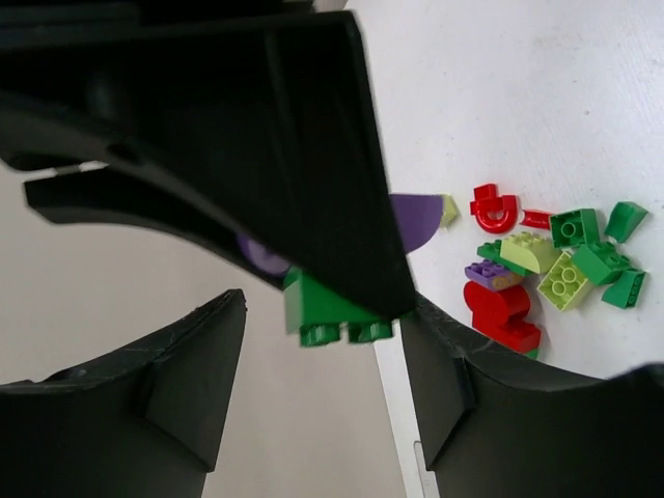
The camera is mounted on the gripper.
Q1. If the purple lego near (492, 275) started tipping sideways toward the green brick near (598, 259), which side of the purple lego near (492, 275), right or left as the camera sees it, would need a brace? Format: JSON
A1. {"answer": "right"}

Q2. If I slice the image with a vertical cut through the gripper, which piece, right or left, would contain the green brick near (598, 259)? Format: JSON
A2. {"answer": "right"}

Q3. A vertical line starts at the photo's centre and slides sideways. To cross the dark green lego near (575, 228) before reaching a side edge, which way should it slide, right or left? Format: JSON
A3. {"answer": "right"}

